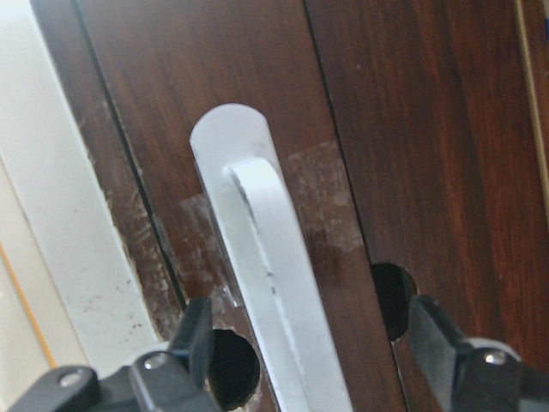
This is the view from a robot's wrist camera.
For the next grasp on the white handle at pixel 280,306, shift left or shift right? left
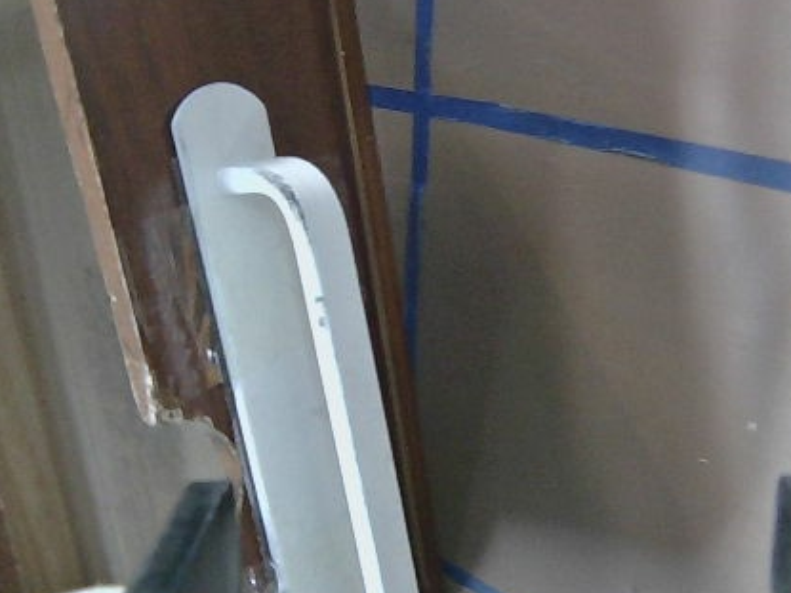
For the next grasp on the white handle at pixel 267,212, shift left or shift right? left
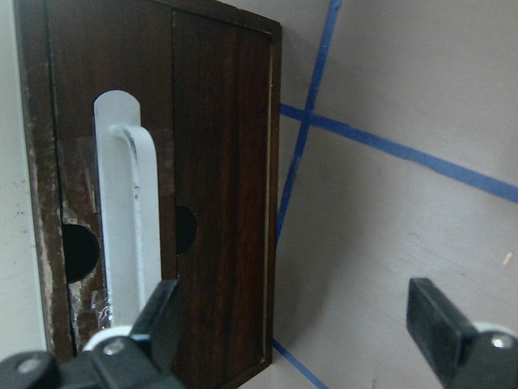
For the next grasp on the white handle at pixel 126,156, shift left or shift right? left
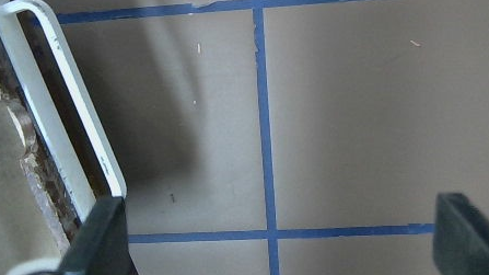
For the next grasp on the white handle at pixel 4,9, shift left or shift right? left
